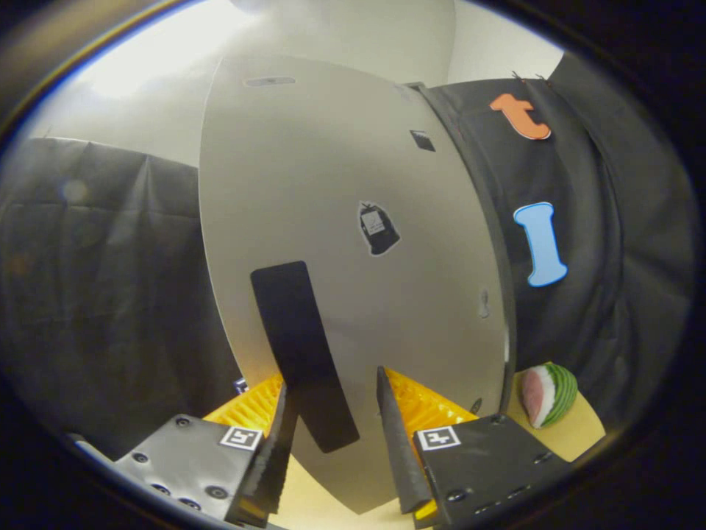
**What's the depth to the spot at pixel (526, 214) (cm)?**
Maybe 61.9 centimeters.

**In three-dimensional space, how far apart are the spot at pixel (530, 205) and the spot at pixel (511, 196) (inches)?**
Straight line: 2.9 inches.

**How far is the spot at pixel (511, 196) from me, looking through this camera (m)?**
That's 0.638 meters.

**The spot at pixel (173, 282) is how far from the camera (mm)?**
It's roughly 566 millimeters from the lens.

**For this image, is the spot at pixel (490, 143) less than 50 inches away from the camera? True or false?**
true

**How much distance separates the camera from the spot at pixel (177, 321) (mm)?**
Depth: 548 millimeters.

